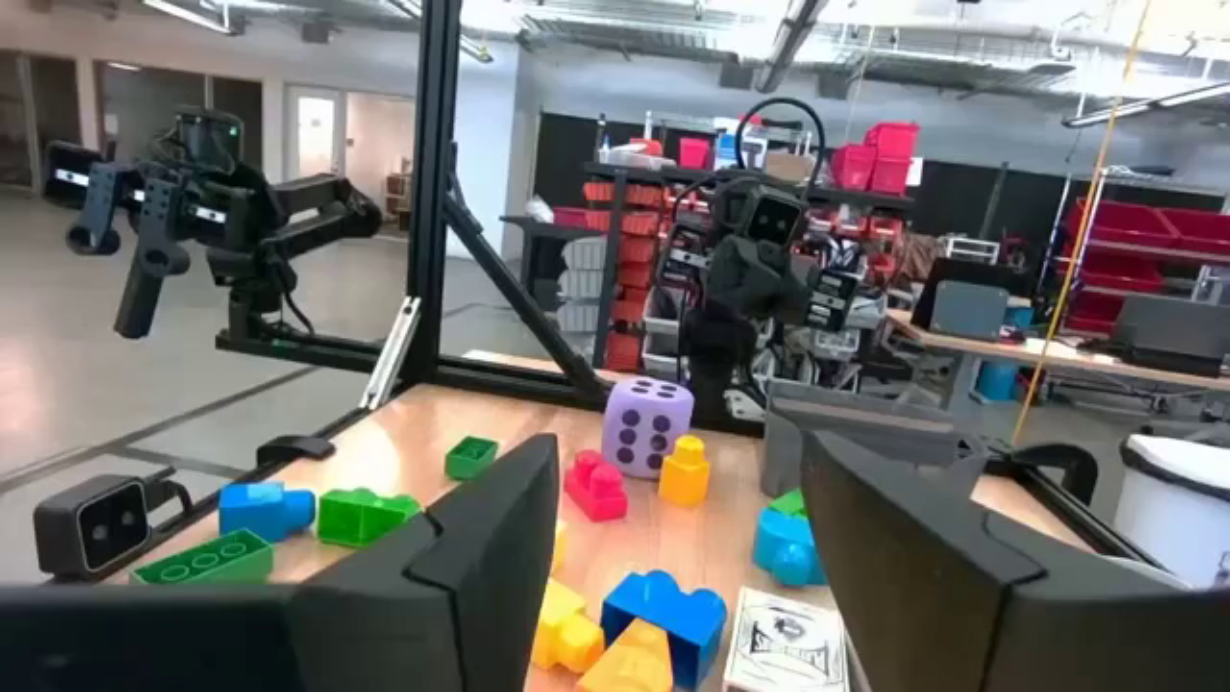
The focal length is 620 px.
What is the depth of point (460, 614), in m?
0.06
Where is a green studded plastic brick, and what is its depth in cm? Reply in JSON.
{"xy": [227, 560], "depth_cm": 36.4}
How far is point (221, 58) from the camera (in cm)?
476.0
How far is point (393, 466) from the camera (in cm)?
55.7
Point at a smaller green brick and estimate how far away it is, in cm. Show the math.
Pixel: (471, 454)
Opposite edges: (450, 477), (486, 440)
Span in pixels = sqrt((486 - 450)**2 + (477 - 440)**2) = 52 px
True span ~ 4.7 cm
Distance = focal length * true span / span in pixels = 620 * 4.7 / 52 = 56.0 cm
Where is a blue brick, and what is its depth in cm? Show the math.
Pixel: (646, 596)
Opposite edges: (603, 601), (718, 647)
Span in pixels = sqrt((718 - 603)**2 + (647 - 601)**2) = 124 px
True span ~ 6.8 cm
Distance = focal length * true span / span in pixels = 620 * 6.8 / 124 = 34.0 cm
